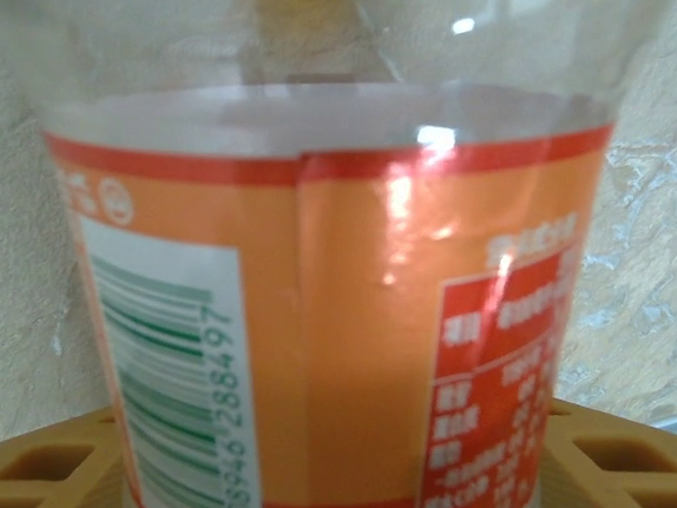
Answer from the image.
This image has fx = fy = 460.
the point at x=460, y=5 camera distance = 7.8 cm
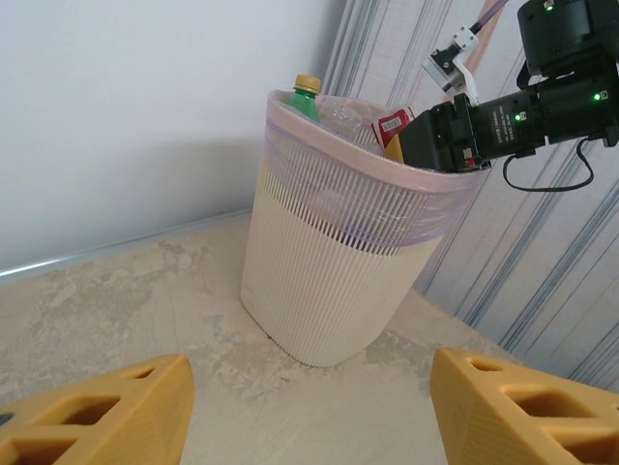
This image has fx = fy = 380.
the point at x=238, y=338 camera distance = 51.3 cm
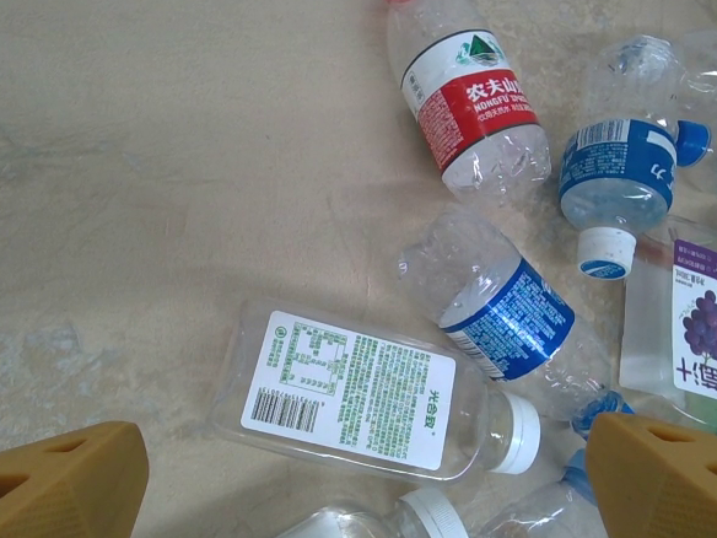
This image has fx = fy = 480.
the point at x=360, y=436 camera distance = 21.4 cm
